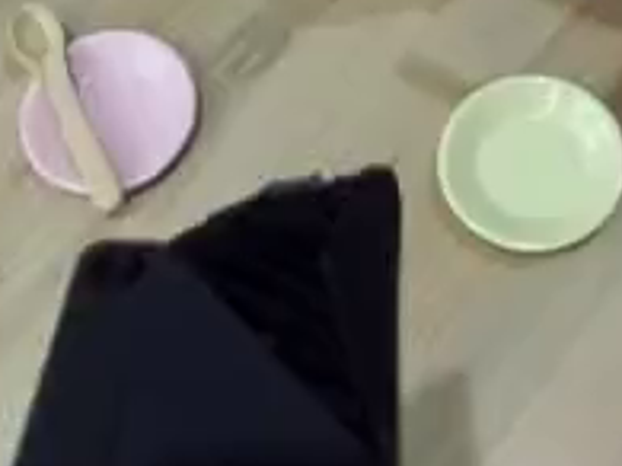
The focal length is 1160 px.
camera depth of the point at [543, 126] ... 50 centimeters
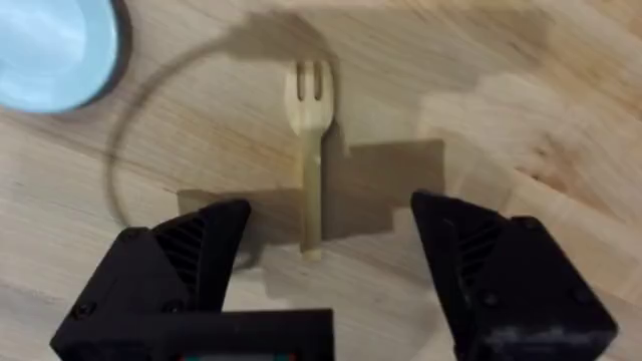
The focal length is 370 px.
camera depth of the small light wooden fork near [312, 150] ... 20 centimeters
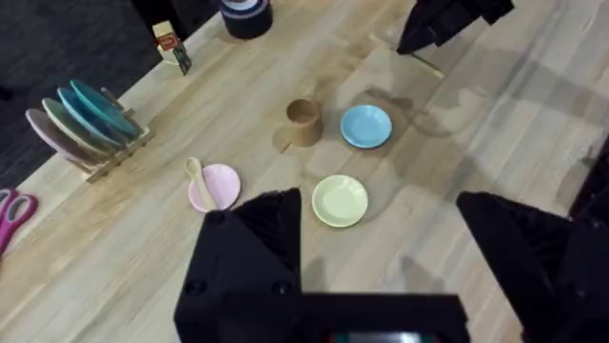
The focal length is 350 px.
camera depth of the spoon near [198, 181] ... 54 centimeters
